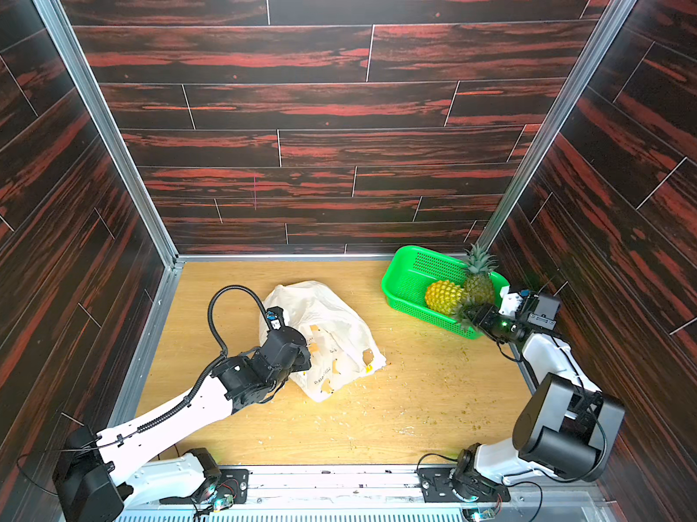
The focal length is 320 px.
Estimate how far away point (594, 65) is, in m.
0.74
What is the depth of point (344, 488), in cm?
76.2
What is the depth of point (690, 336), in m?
0.56
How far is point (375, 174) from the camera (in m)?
0.97
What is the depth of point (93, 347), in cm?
83.3
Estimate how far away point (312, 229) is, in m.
1.16
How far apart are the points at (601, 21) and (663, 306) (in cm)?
62.8
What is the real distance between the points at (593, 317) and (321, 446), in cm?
71.9
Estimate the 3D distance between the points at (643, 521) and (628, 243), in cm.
57.2
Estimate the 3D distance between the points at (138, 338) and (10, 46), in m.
0.77
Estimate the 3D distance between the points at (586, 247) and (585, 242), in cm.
1.1
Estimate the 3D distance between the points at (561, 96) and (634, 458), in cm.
85.6
